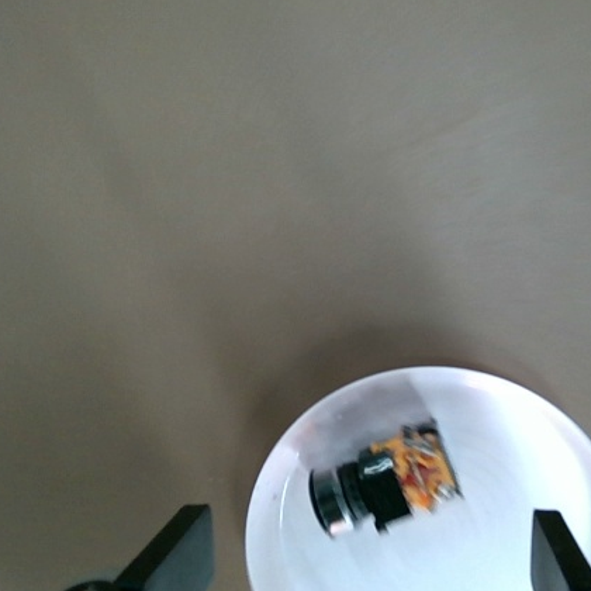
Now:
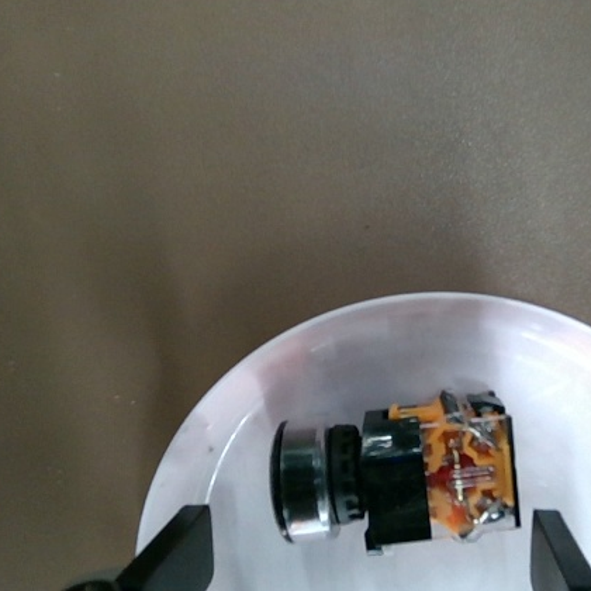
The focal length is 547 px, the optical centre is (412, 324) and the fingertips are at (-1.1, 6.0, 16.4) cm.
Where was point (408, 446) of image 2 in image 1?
[385, 467]
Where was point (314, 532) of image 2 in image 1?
[345, 529]
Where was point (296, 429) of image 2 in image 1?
[319, 473]
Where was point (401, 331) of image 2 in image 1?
[370, 397]
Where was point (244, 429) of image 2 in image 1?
[291, 479]
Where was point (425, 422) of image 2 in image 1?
[392, 450]
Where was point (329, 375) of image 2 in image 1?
[333, 433]
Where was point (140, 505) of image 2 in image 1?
[240, 542]
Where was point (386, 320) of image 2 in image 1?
[358, 394]
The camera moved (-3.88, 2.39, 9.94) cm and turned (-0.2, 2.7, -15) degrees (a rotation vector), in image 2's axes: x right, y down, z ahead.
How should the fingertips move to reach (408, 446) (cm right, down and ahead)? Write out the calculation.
In image 1: (385, 467)
Lens distortion: small
Without the rotation = (385, 467) rotated by (0.2, -2.7, 15) degrees = (323, 450)
Parallax in x = 323 - 408 = -85 px
Pixels from centre = 323 - 412 = -89 px
Depth = (focal length * move right - pixels from centre * move ahead) / parallax = (547 * (-3.88) - (-89) * 9.94) / (-85) = (-2122.36 - (-884.66)) / (-85) = -1237.7 / (-85) = 14.6 cm
Right of the camera = (x - centre x) * depth / focal length = (408 - 412) * 14.6 / 547 = -0.1 cm
Down from the camera = (y - centre y) * depth / focal length = (446 - 324) * 14.6 / 547 = 3.3 cm
Offset = (right, down, depth) - fingertips = (-0.1, 3.3, 14.6) - (-1.1, 6.0, 16.4) = (1.0, -2.7, -1.8) cm
If I closed now, would that point be between the fingertips? no
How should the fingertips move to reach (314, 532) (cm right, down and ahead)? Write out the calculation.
In image 1: (345, 529)
Lens distortion: small
Without the rotation = (345, 529) rotated by (0.2, -2.7, 15) degrees = (268, 501)
Parallax in x = 268 - 314 = -46 px
Pixels from centre = 268 - 412 = -144 px
Depth = (focal length * move right - pixels from centre * move ahead) / parallax = (547 * (-3.88) - (-144) * 9.94) / (-46) = (-2122.36 - (-1431.36)) / (-46) = -691 / (-46) = 15.0 cm
Right of the camera = (x - centre x) * depth / focal length = (314 - 412) * 15.0 / 547 = -2.7 cm
Down from the camera = (y - centre y) * depth / focal length = (532 - 324) * 15.0 / 547 = 5.7 cm
Offset = (right, down, depth) - fingertips = (-2.7, 5.7, 15.0) - (-1.1, 6.0, 16.4) = (-1.6, -0.3, -1.4) cm
If I closed now, would that point be between the fingertips? yes
